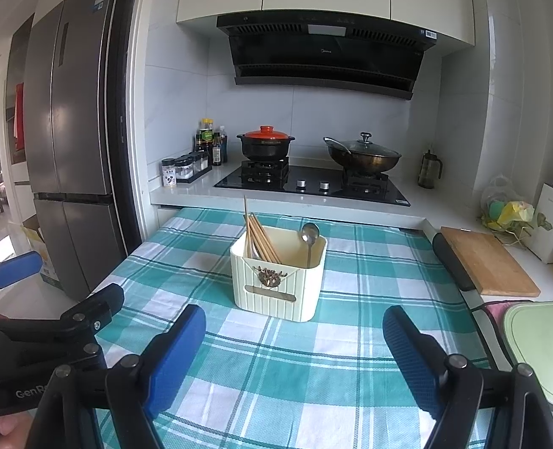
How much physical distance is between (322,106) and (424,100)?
56.0 centimetres

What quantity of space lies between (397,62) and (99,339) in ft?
4.643

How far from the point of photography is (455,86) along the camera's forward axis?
883 millimetres

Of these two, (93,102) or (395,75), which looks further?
(395,75)

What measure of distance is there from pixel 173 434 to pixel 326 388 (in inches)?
9.38

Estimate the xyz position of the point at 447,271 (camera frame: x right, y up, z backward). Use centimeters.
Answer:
(47.2, -12.7, -60.1)

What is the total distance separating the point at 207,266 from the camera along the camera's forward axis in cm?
62.1

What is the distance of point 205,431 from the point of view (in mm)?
261

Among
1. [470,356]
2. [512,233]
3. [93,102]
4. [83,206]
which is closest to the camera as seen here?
[470,356]

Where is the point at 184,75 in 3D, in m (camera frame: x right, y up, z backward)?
(-0.443, 0.700, -1.028)

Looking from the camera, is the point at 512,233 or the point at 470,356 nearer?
the point at 470,356

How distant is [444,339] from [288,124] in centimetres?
121.7

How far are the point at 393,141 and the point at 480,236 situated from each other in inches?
30.45

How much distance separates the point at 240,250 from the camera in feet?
1.628

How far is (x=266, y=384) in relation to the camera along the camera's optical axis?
1.125ft

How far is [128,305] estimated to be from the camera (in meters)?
0.475

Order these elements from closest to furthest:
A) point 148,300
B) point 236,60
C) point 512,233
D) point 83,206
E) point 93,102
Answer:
1. point 148,300
2. point 512,233
3. point 93,102
4. point 83,206
5. point 236,60

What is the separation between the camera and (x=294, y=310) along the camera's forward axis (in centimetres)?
45.5

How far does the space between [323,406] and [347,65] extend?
1.250 metres

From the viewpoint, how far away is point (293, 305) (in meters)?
0.450

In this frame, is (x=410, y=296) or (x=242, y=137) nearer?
(x=410, y=296)

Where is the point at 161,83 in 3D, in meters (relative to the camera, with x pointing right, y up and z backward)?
(-0.474, 0.575, -0.875)

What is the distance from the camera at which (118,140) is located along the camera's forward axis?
2.622 feet
